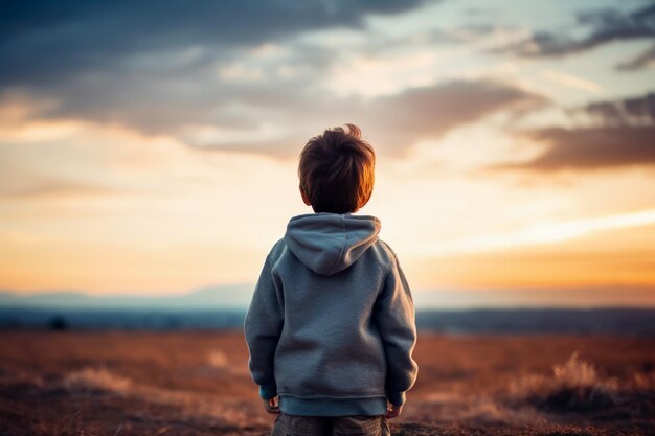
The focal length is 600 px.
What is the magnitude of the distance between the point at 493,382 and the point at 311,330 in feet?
43.8

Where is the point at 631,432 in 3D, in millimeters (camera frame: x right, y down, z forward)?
(2856, 2016, 5652)

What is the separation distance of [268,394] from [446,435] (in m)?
2.46

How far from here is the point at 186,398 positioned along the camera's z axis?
9.58 m

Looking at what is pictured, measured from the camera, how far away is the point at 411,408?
371 inches

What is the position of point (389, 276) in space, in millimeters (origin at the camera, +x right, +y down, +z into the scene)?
(351, 330, 3393)

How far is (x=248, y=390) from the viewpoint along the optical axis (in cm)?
1388

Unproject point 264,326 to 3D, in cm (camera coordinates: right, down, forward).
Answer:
(-36, 62, 341)

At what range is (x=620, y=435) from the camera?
17.3ft

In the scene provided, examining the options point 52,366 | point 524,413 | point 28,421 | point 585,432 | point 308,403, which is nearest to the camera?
point 308,403

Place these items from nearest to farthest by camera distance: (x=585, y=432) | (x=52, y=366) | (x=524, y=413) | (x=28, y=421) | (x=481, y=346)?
(x=585, y=432) → (x=28, y=421) → (x=524, y=413) → (x=52, y=366) → (x=481, y=346)

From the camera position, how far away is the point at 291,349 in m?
3.33

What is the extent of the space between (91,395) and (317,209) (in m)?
7.03

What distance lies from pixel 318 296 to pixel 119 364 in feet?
49.1

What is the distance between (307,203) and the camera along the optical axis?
357cm

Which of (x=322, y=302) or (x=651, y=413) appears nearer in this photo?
(x=322, y=302)

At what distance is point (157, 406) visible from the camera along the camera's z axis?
847 centimetres

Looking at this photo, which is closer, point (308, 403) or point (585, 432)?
point (308, 403)

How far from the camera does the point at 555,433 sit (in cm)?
512

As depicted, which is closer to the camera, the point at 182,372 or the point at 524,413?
the point at 524,413

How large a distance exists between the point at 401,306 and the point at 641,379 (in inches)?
284

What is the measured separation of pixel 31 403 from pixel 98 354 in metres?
13.4

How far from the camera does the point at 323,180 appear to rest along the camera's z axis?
3385 mm
